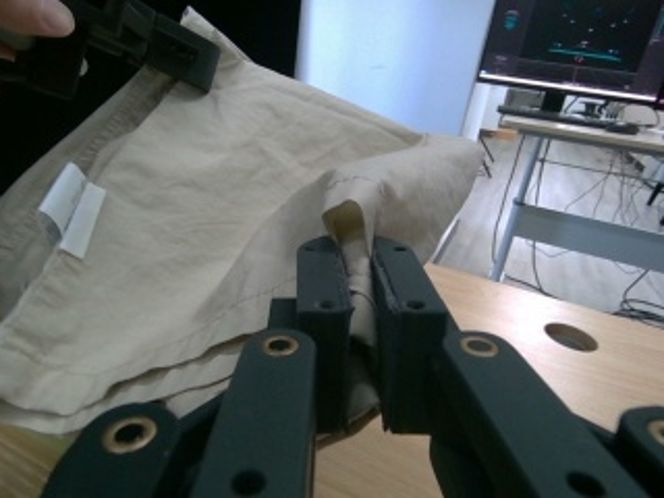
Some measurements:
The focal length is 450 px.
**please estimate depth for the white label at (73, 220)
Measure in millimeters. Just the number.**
184

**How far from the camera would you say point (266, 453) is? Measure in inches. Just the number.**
1.9

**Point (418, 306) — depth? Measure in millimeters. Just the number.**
78

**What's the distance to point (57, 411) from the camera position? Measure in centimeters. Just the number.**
15.2

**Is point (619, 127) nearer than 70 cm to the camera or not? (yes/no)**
no

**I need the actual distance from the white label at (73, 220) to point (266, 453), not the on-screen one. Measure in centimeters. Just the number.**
17.2

